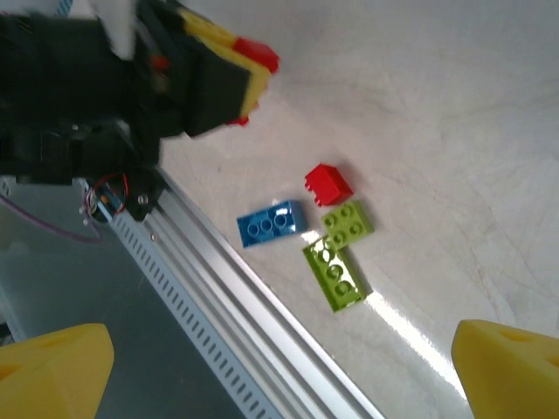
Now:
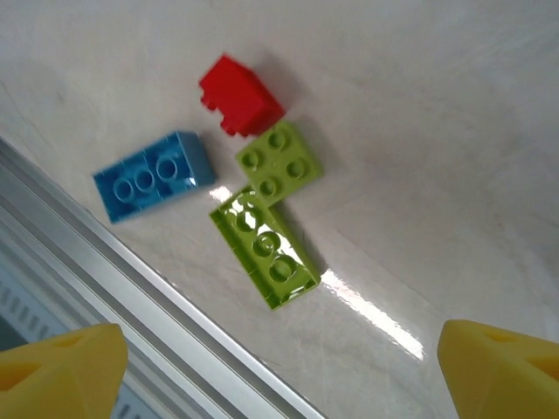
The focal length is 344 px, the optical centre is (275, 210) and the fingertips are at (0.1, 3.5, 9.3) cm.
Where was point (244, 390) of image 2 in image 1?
[311, 367]
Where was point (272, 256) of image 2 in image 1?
[337, 279]
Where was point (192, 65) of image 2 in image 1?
[300, 160]
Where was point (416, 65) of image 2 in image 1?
[433, 175]
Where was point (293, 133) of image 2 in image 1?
[355, 208]
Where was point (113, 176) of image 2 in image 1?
[248, 221]
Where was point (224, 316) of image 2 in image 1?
[302, 315]
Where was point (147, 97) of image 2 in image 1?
[271, 175]
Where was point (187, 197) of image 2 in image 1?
[288, 237]
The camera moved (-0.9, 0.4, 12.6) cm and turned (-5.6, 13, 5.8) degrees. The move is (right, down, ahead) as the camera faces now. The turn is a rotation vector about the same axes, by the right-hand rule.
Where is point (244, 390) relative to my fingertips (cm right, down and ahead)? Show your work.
In image 1: (311, 367)
Lens distortion: small
With the camera's turn undone = (311, 367) rotated by (5.6, -13, -5.8) degrees = (246, 327)
Shift in y = 327 - 390 = -63 px
Pixels from centre = 327 - 210 = 117 px
Depth = (focal length * move down - pixels from centre * move ahead) / shift = (344 * 0.4 - 117 * 12.6) / (-63) = (137.6 - 1474.2) / (-63) = -1336.6 / (-63) = 21.2 cm
Right of the camera = (x - centre x) * depth / focal length = (244 - 275) * 21.2 / 344 = -1.9 cm
Down from the camera = (y - centre y) * depth / focal length = (390 - 210) * 21.2 / 344 = 11.1 cm
From the fingertips = (right, down, depth) - fingertips = (-1.9, 11.1, 21.2) - (0.1, 3.5, 9.3) = (-2.0, 7.6, 11.9) cm
Between the fingers? no
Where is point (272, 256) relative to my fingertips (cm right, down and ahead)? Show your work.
In image 1: (337, 279)
Lens distortion: small, but the point shifts too little to triangulate reliably
Estimated depth: about 18.5 cm
Right of the camera = (x - centre x) * depth / focal length = (272 - 275) * 18.5 / 344 = -0.2 cm
Down from the camera = (y - centre y) * depth / focal length = (256 - 210) * 18.5 / 344 = 2.5 cm
From the fingertips = (right, down, depth) - fingertips = (-0.2, 2.5, 18.5) - (0.1, 3.5, 9.3) = (-0.3, -1.0, 9.2) cm
Between the fingers? no
